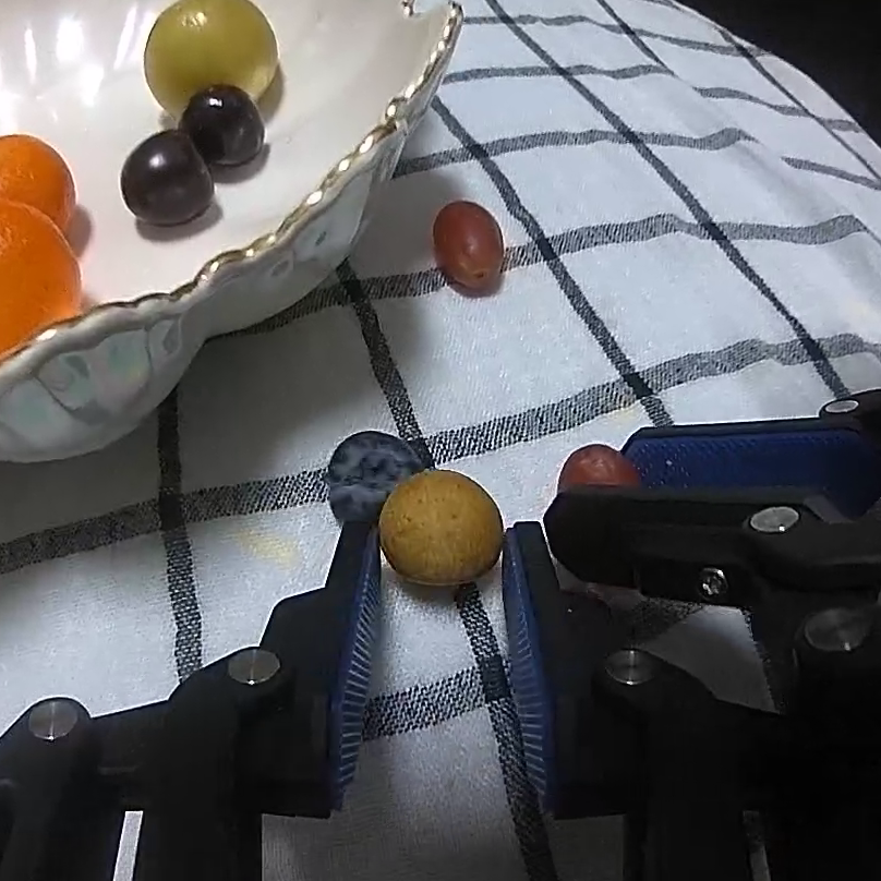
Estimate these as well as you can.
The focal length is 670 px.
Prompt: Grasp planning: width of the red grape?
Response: 2.0 centimetres

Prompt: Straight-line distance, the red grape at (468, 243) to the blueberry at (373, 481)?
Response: 7.5 centimetres

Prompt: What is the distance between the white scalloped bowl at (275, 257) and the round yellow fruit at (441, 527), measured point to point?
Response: 5.5 centimetres

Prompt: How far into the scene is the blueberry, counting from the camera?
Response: 13.5 centimetres

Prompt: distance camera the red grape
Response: 17.8 centimetres

